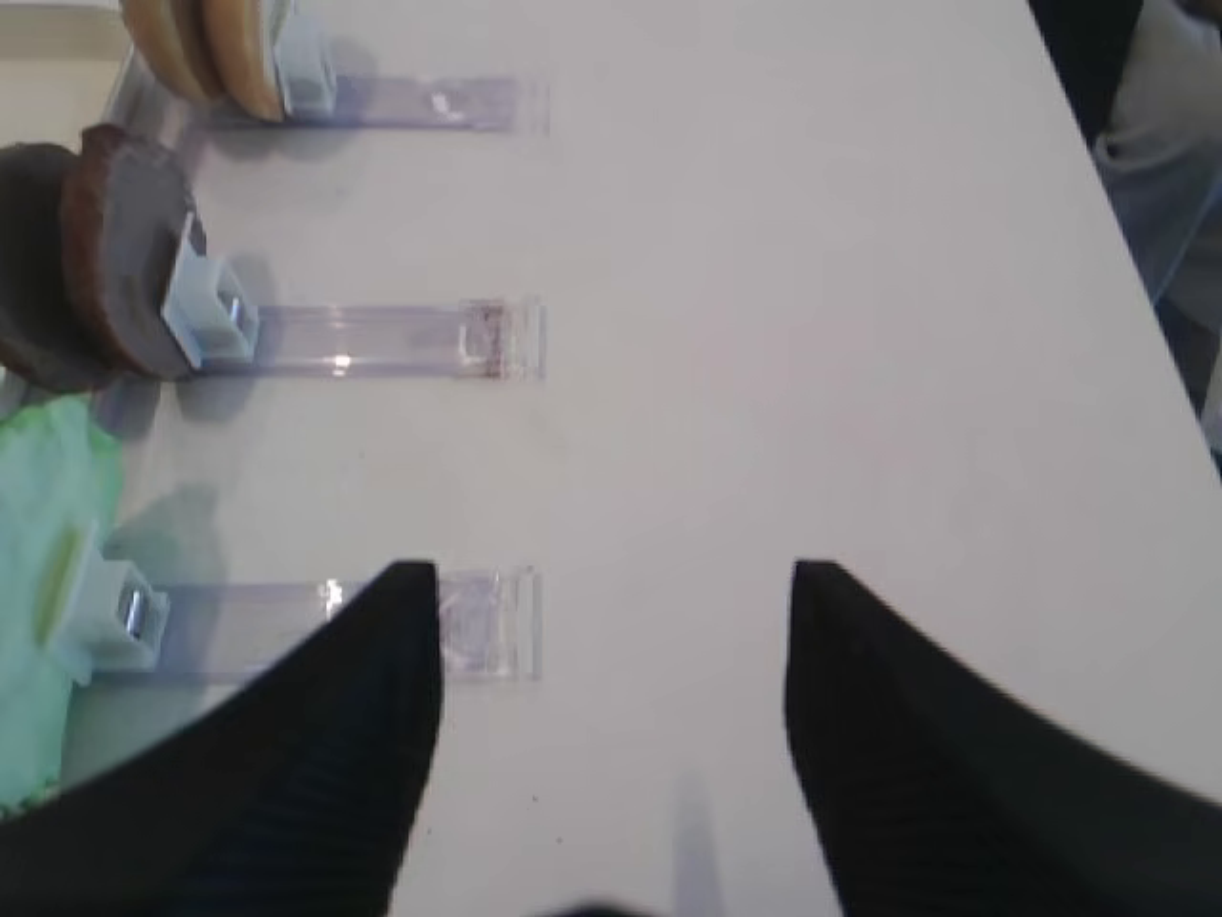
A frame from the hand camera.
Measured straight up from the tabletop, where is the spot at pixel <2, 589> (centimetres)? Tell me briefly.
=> It's 7.2 cm up.
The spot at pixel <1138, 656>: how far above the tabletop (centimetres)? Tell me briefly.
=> It's 0.0 cm up.
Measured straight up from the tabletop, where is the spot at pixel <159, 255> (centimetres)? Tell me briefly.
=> It's 5.4 cm up.
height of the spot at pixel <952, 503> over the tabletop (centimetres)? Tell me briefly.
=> It's 0.0 cm up.
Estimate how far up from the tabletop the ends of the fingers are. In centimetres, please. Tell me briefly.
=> I'd estimate 19.9 cm.
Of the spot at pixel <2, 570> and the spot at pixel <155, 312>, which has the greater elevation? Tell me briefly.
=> The spot at pixel <2, 570> is higher.
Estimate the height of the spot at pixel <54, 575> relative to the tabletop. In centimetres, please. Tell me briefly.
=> It's 5.5 cm up.
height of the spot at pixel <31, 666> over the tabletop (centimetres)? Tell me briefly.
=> It's 5.1 cm up.
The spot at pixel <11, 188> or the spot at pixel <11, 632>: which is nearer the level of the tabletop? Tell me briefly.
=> The spot at pixel <11, 632> is lower.
